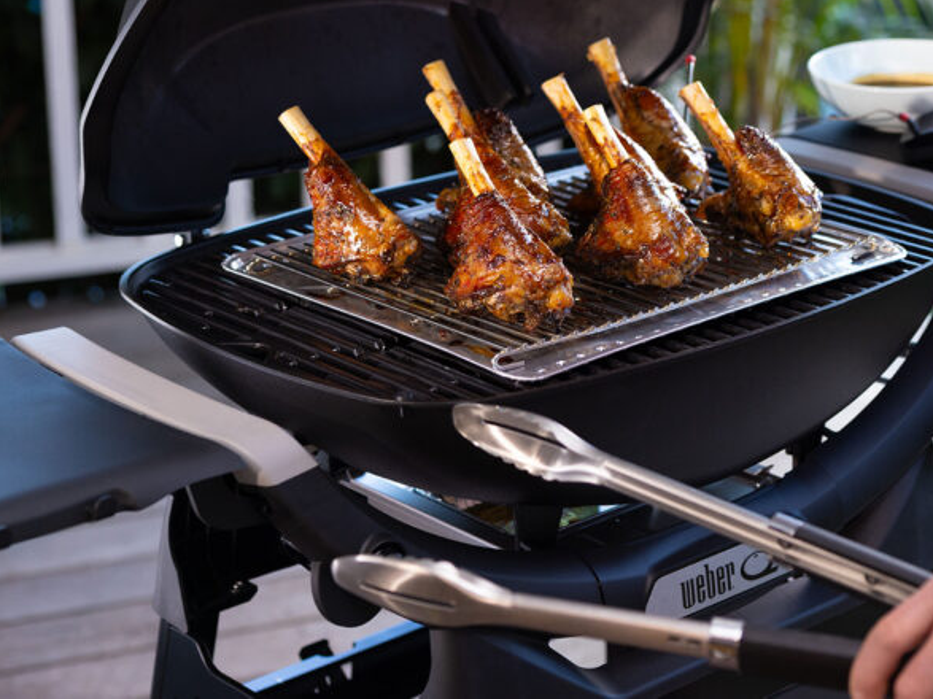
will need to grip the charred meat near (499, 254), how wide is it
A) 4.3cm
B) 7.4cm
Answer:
B) 7.4cm
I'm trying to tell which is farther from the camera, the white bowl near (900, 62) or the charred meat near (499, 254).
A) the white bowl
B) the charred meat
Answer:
A) the white bowl
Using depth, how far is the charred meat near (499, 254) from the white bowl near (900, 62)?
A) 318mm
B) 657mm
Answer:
B) 657mm
